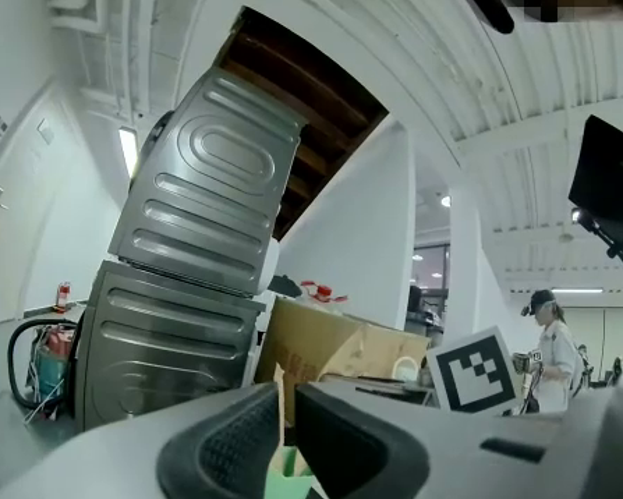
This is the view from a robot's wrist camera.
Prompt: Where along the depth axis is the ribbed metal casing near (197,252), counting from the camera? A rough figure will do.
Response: Estimated at 57cm.

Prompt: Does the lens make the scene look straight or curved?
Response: curved, like a fisheye view

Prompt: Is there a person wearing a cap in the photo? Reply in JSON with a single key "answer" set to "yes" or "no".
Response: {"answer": "yes"}

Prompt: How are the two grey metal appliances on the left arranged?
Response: stacked one on the other

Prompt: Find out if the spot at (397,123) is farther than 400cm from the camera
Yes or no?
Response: no

